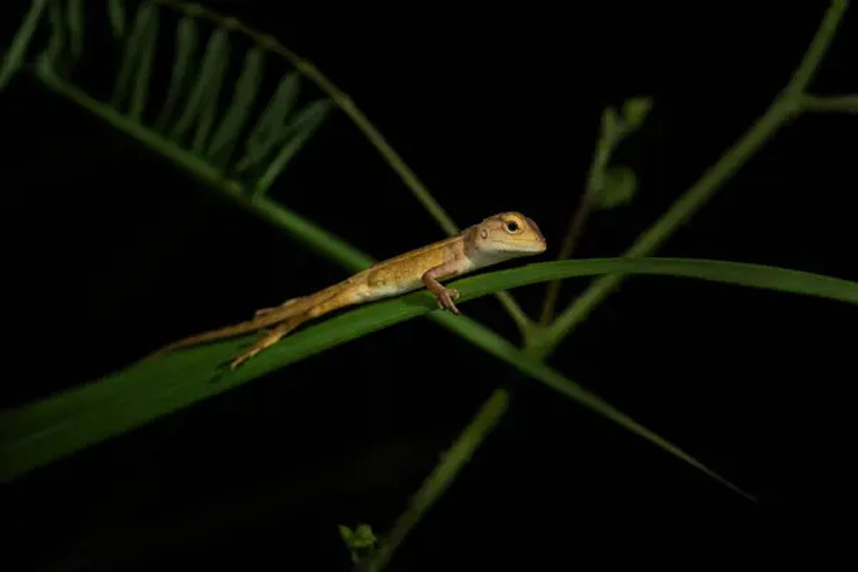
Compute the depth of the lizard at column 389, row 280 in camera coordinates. 10.0 inches
